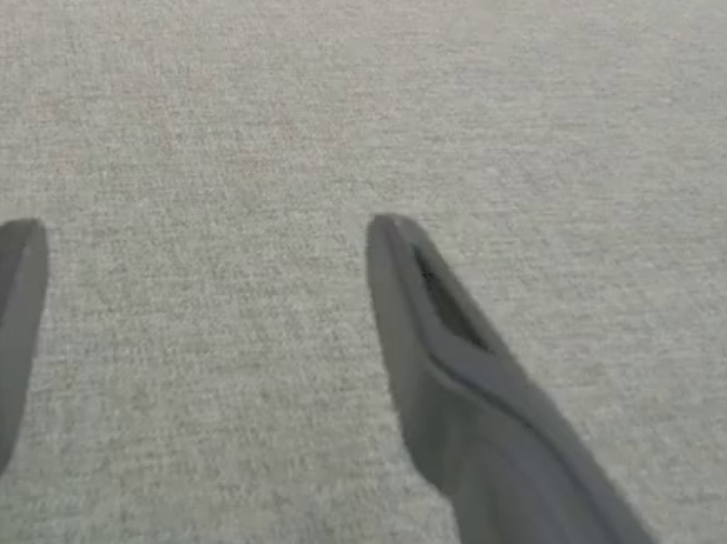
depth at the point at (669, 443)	15.6 centimeters
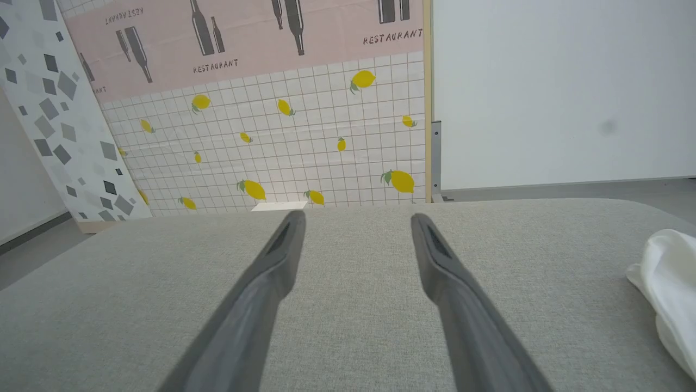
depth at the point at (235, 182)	110.9 centimeters
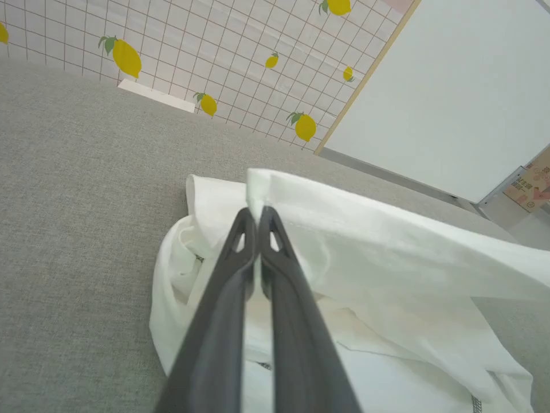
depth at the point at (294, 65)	84.2 centimeters
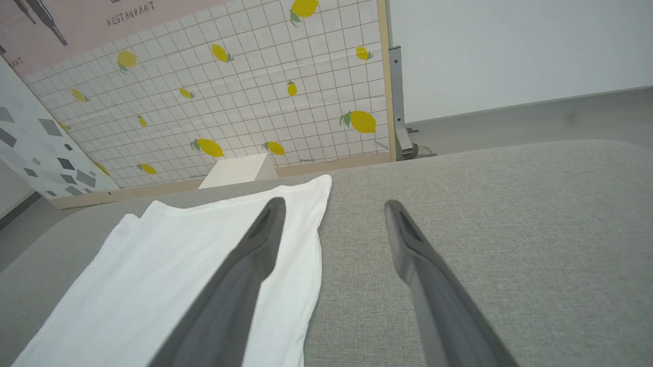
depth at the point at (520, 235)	23.2 centimeters
